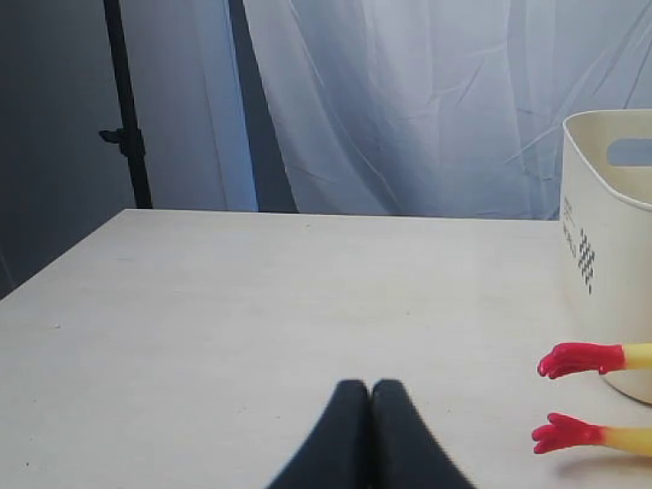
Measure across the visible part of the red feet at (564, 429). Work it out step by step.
Real size ≈ 3.9 cm
Opposite edges: (532, 435), (595, 425)
Size in the image = sqrt((595 - 532)^2 + (435 - 425)^2) = 64 px
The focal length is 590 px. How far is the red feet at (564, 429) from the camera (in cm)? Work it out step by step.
Distance from the camera = focal length * real size / size in the image = 590 * 3.9 / 64 = 36.0 cm
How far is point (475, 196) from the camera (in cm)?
85.4
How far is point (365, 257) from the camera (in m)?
0.608
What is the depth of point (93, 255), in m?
0.638
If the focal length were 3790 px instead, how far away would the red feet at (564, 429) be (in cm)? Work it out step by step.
Distance from the camera = focal length * real size / size in the image = 3790 * 3.9 / 64 = 231.0 cm
